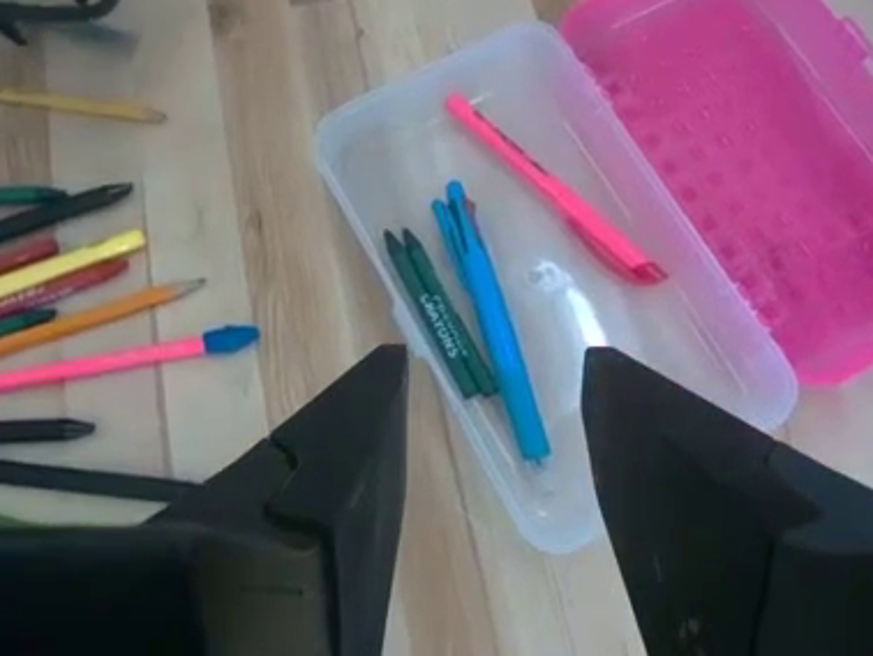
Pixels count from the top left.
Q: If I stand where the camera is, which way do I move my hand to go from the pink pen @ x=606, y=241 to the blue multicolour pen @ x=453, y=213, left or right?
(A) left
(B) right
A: A
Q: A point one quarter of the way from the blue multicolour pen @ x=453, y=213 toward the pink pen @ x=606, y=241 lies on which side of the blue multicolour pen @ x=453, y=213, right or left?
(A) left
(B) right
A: B
